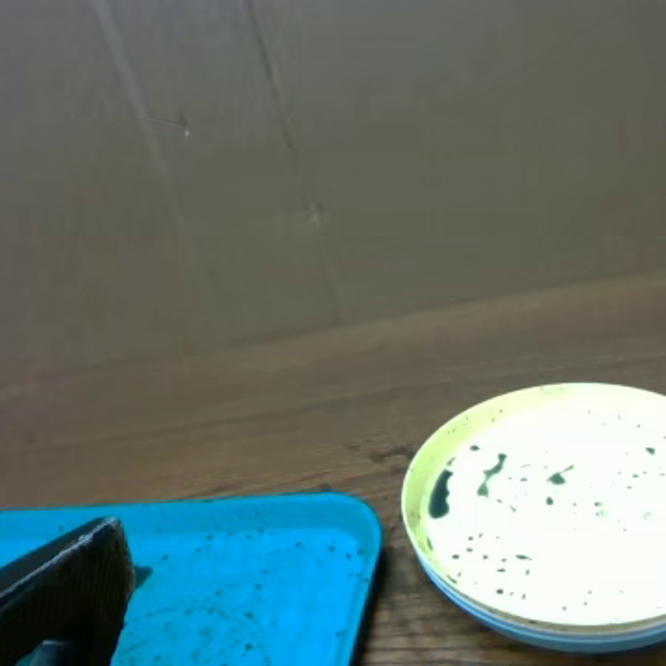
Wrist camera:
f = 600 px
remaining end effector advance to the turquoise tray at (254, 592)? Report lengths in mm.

170

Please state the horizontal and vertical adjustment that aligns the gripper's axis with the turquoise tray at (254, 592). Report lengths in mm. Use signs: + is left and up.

90, -200

